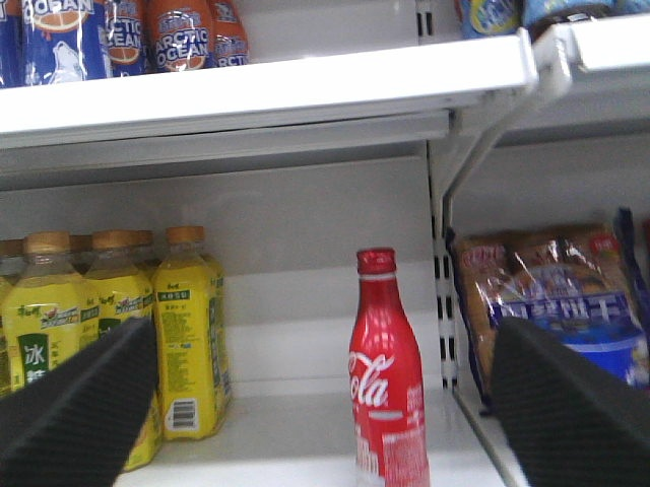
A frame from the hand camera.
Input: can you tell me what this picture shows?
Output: it shows white store shelves stocked with yellow bottles, a red coca-cola bottle, some packaged snacks and arctic ocean drinks, with two dark gripper fingers reaching in from the bottom corners.
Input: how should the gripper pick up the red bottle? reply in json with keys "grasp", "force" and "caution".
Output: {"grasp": "from the front, closing on both sides of the body", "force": "firm but gentle", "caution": "keep it upright and don't bump the shelf above when lifting"}
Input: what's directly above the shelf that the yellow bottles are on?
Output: another white shelf with arctic ocean drinks
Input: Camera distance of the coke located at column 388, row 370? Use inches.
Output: 13.8 inches.
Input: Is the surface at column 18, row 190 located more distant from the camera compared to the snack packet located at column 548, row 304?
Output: Yes.
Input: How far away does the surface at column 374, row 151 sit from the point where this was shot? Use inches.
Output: 22.5 inches.
